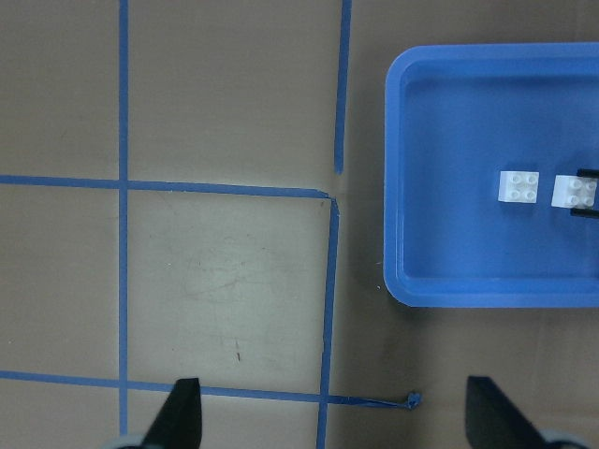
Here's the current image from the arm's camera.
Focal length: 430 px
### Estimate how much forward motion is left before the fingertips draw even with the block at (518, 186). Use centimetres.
Approx. 29.6 cm.

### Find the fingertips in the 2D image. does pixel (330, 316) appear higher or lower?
Higher.

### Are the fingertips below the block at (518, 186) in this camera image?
Yes.

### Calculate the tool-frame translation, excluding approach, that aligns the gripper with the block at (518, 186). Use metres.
Right 0.212 m, up 0.068 m.

